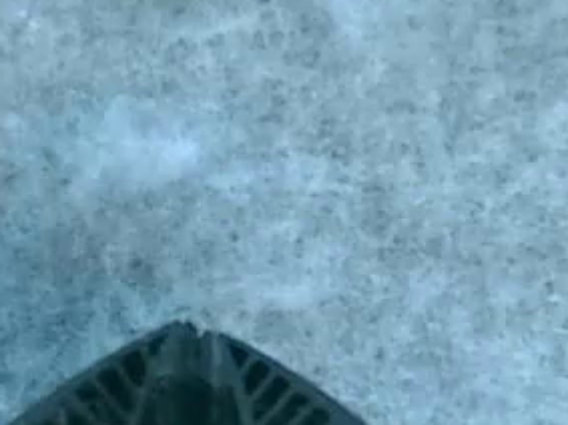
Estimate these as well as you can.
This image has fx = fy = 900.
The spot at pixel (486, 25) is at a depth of 6 in.
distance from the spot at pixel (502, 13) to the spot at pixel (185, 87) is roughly 2 in
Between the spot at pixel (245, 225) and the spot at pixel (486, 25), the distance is 2 in.
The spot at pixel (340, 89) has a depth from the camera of 6 in.
